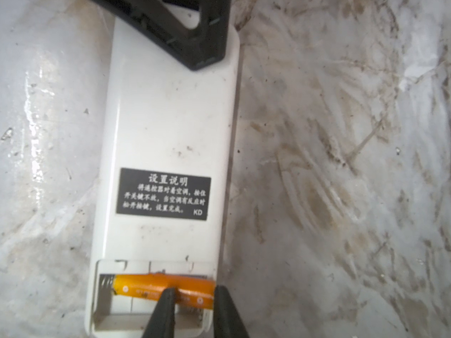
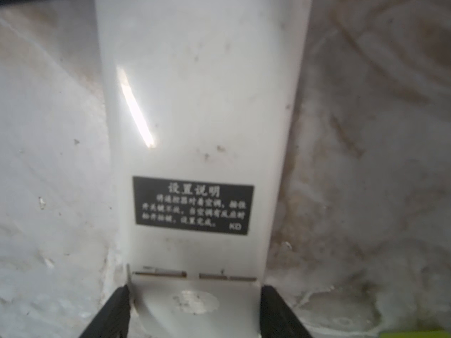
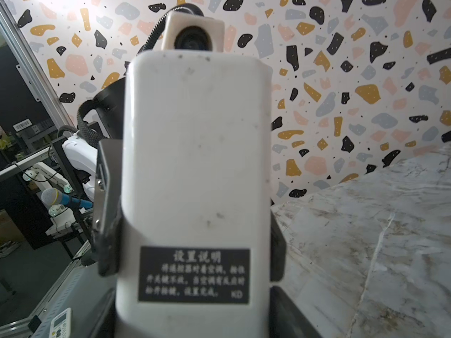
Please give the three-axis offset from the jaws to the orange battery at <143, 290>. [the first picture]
Left: 0.7 in, up: 0.1 in, forward: 0.1 in
